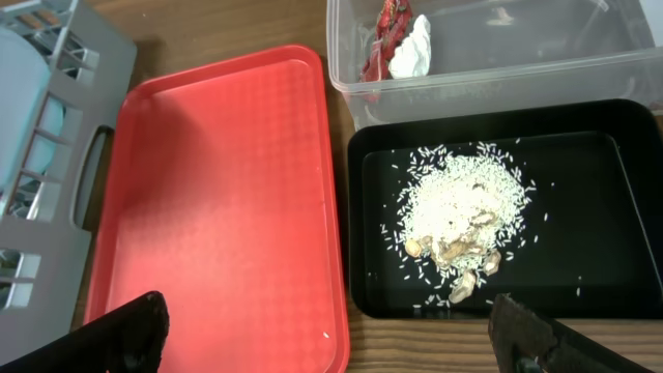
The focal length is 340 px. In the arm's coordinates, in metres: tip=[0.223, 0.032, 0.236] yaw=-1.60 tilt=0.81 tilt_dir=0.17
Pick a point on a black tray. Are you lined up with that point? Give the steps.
Black tray: at (587, 148)
Going straight down, the gripper lands at: (380, 313)
Gap right in the image ≈ 0.210 m
Gap up in the image ≈ 0.151 m
Image right, in the arm's axes = (cos(yaw), sin(yaw)) = (cos(-1.60), sin(-1.60)) = (-0.029, -1.000)
Image up, in the arm's axes = (-sin(yaw), cos(yaw)) = (1.000, -0.029)
Move = gap right × image right + gap up × image up = 0.210 × (-0.029, -1.000) + 0.151 × (1.000, -0.029) = (0.145, -0.214) m
Goal = tip + move = (0.223, 0.032) + (0.145, -0.214) = (0.368, -0.182) m
Length of the move = √(0.145² + (-0.214)²) = 0.258 m
Lined up (within 0.02 m)? 0.258 ≥ 0.02, so no
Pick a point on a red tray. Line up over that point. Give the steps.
Red tray: at (218, 237)
Going straight down, the gripper lands at: (380, 313)
Gap right in the image ≈ -0.182 m
Gap up in the image ≈ 0.081 m
Image right, in the arm's axes = (cos(yaw), sin(yaw)) = (cos(-1.60), sin(-1.60)) = (-0.029, -1.000)
Image up, in the arm's axes = (-sin(yaw), cos(yaw)) = (1.000, -0.029)
Move = gap right × image right + gap up × image up = -0.182 × (-0.029, -1.000) + 0.081 × (1.000, -0.029) = (0.086, 0.180) m
Goal = tip + move = (0.223, 0.032) + (0.086, 0.180) = (0.309, 0.212) m
Length of the move = √(0.086² + 0.180²) = 0.199 m
Lined up before moving (within 0.02 m)? 0.199 ≥ 0.02, so no
